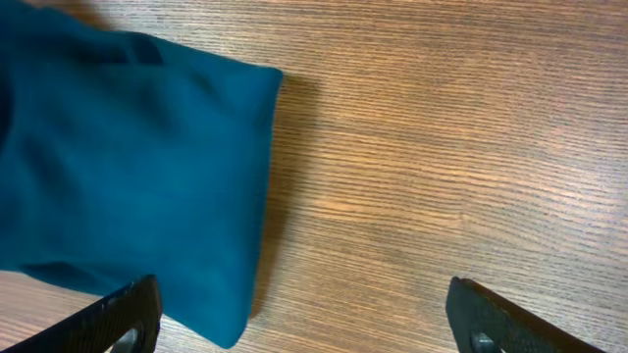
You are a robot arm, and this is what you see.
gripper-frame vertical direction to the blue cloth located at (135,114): up
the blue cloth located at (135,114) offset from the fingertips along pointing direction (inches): 4.5
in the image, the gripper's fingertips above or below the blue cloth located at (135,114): below
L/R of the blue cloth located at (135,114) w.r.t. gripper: left
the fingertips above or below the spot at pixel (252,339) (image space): above
